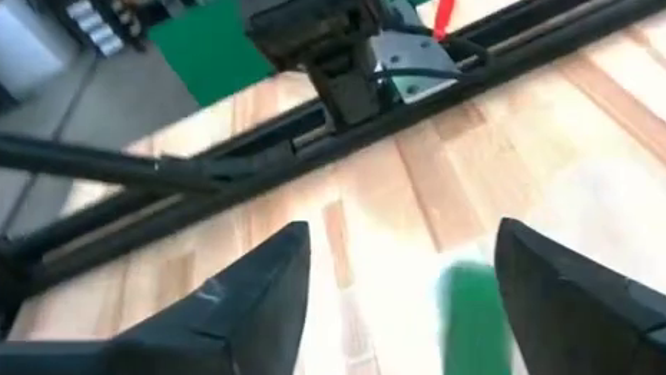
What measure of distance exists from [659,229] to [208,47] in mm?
1347

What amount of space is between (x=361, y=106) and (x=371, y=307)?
163mm

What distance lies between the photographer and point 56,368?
0.037 meters

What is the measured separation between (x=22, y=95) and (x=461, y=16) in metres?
4.614

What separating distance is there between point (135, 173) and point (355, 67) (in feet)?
0.639

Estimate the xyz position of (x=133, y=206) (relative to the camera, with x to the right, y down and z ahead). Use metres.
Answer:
(-0.190, 0.018, 0.463)

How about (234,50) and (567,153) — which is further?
(234,50)

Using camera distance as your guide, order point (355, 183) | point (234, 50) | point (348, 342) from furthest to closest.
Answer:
point (234, 50) → point (355, 183) → point (348, 342)

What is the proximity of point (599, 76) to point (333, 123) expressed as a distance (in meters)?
0.216

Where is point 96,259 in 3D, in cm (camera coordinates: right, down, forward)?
(-21.4, 6.5, 44.2)

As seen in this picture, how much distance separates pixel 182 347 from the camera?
52 mm

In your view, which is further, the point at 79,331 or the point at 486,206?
the point at 79,331

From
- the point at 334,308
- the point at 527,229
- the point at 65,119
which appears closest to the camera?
the point at 527,229

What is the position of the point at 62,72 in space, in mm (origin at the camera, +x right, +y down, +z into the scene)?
(-2309, -993, 4107)

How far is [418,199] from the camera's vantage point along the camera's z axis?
0.334 m

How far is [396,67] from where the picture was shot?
370 mm

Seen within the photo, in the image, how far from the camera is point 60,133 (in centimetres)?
308.5

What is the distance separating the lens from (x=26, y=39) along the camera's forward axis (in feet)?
12.665

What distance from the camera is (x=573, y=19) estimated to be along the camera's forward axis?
14.46 inches

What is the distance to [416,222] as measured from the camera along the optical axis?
0.322 m

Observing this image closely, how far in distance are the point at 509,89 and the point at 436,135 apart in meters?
0.072

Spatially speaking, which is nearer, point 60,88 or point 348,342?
point 348,342

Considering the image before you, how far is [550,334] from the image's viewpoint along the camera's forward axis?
0.080 m
